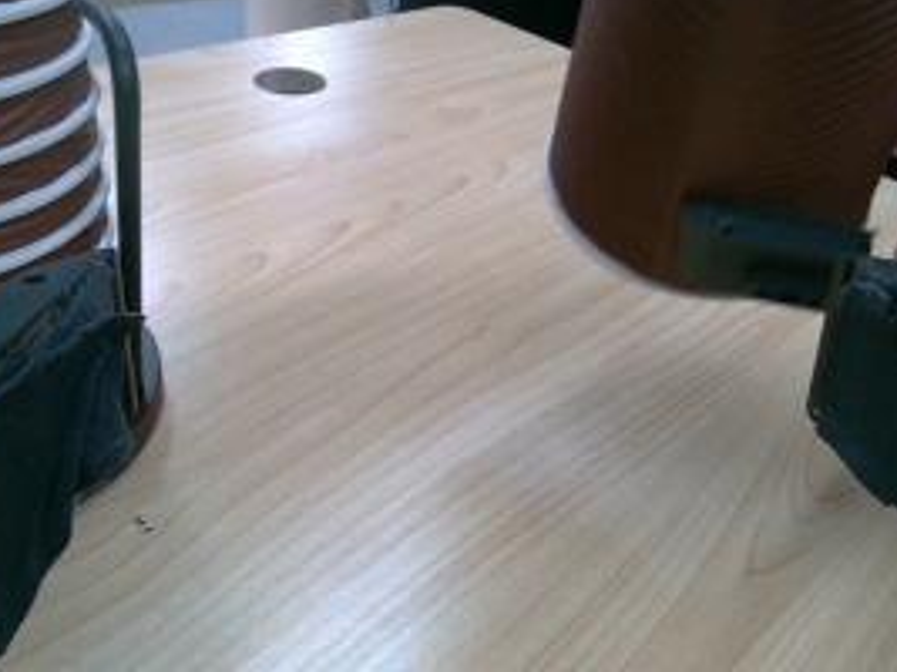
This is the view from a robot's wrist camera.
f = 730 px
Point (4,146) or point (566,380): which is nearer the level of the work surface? point (566,380)
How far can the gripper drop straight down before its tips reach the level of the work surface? 12.1 cm
